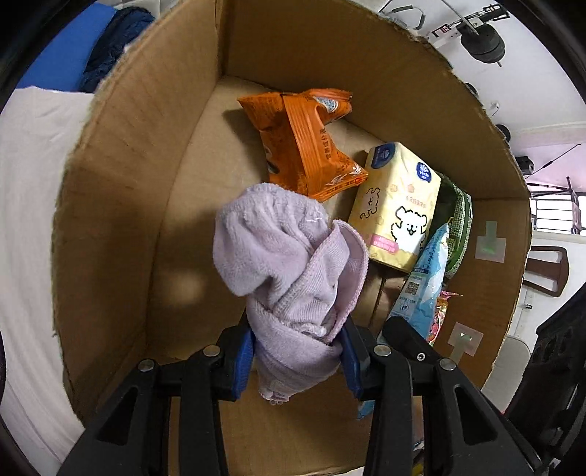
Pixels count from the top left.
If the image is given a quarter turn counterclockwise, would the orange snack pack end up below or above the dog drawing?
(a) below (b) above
a
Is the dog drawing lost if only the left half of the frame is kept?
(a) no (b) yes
b
